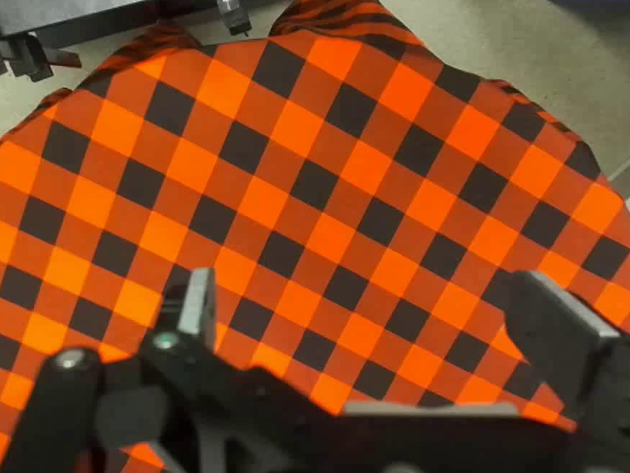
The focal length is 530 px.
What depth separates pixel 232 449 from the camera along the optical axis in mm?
96

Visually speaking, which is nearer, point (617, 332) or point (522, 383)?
point (617, 332)

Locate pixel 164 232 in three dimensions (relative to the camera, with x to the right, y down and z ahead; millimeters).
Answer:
(-155, -4, 533)

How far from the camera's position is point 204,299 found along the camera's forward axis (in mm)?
134

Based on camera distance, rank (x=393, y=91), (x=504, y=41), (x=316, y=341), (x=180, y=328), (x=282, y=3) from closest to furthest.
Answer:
(x=180, y=328) → (x=393, y=91) → (x=316, y=341) → (x=282, y=3) → (x=504, y=41)

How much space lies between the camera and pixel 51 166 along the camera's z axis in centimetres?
49.8

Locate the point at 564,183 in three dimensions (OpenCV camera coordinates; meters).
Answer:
(0.253, -0.055, 0.571)

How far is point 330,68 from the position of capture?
1.654 ft

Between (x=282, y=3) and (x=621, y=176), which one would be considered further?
(x=621, y=176)

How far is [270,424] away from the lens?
8.6 centimetres

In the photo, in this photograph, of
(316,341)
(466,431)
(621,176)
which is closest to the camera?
(466,431)

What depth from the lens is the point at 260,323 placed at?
57.7 cm

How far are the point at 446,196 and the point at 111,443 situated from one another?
19.28 inches

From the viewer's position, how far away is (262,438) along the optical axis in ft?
0.27

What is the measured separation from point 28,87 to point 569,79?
1217mm

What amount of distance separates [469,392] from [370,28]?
0.42 meters

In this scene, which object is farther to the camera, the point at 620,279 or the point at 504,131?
the point at 620,279

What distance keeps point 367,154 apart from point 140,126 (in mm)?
225

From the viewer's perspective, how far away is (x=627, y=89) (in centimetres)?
129.4

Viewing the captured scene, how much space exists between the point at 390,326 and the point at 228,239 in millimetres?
203

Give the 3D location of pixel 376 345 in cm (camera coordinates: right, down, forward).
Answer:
(6.7, 12.1, 60.1)

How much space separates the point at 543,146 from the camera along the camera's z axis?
0.56 m

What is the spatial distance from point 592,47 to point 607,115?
167 mm
